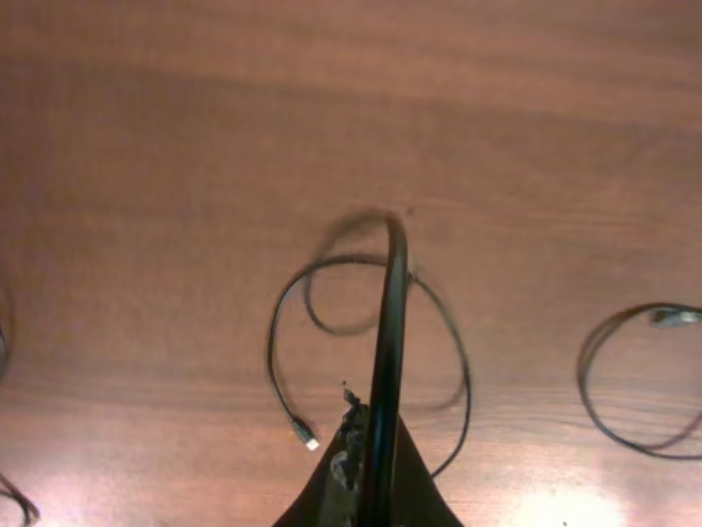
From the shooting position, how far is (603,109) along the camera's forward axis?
390 mm

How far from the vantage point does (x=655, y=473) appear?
0.398 m

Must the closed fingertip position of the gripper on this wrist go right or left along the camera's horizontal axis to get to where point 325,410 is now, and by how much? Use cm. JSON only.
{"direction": "left", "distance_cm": 2.6}

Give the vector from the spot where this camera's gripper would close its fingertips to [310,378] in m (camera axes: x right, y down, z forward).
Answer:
(-0.038, 0.059, 0.293)

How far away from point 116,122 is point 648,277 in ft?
1.501

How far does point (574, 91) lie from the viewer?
38.9cm

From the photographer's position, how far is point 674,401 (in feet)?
1.303

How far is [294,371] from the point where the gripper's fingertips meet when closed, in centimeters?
30.2

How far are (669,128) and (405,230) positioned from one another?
0.249m

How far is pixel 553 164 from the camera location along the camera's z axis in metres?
0.390

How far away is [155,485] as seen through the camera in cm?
38.7

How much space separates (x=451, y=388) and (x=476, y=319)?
0.061 m

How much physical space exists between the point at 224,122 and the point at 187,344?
0.585 feet

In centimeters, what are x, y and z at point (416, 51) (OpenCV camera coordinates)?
(5.4, -17.3, 38.5)

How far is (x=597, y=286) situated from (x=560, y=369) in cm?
7.8

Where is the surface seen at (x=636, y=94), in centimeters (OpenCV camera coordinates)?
(24.6, -14.6, 39.0)

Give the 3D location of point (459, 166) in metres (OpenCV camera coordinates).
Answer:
(0.090, -0.080, 0.388)

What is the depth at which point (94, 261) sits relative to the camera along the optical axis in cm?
38.2

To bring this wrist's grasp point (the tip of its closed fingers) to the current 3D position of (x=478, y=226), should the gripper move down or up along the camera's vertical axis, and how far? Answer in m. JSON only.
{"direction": "up", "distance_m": 0.065}

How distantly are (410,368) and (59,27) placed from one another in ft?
1.255

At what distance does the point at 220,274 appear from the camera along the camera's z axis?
0.384 meters

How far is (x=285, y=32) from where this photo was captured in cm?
38.2
